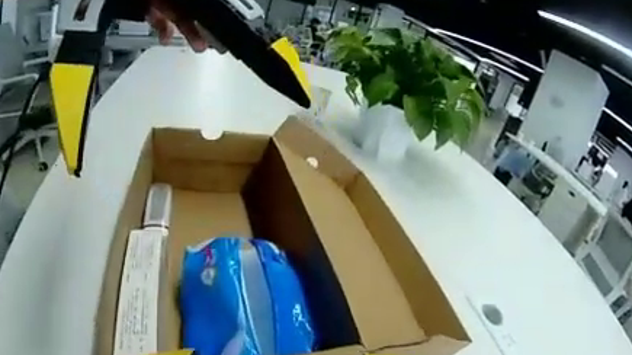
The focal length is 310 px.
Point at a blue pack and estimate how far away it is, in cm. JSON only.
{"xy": [243, 303], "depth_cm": 20.7}
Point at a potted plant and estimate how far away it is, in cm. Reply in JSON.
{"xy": [414, 92], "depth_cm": 53.0}
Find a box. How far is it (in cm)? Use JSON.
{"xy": [285, 188], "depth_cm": 31.6}
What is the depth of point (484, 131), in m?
4.342
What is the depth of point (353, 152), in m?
0.658
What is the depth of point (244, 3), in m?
0.161
